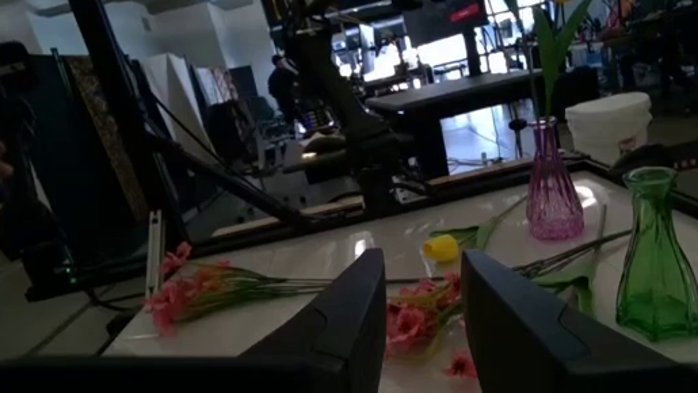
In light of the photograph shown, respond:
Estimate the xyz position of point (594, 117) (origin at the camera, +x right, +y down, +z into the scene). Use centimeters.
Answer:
(139.8, -45.1, 241.3)

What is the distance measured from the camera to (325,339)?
64 mm

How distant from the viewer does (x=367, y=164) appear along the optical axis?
73.7 cm

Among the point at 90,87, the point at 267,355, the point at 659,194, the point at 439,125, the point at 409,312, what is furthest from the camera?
the point at 90,87

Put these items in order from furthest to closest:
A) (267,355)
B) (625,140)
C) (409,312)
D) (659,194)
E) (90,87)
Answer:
(90,87) → (625,140) → (409,312) → (659,194) → (267,355)

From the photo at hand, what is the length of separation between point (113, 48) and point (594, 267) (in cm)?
73.8

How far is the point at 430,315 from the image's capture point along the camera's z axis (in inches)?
15.84

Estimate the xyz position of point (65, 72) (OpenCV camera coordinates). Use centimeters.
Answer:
(-206.9, -90.9, 336.9)

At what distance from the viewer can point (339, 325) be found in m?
0.068

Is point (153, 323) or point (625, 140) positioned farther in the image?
point (625, 140)

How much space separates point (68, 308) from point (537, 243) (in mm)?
774

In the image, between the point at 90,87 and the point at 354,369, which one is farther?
the point at 90,87

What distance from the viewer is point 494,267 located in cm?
9.2

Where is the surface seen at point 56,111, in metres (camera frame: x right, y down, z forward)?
(-2.041, -0.593, 3.222)

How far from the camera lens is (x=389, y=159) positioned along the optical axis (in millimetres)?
735

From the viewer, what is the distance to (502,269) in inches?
3.60

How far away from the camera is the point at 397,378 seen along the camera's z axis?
36.6 centimetres

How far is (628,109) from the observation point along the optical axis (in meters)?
2.378

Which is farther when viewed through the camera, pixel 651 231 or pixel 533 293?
pixel 651 231

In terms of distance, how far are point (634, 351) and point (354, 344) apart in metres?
0.039

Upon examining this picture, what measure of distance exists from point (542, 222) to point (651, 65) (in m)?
4.948

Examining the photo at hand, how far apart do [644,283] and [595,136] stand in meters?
2.462

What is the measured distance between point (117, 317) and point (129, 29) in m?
5.104
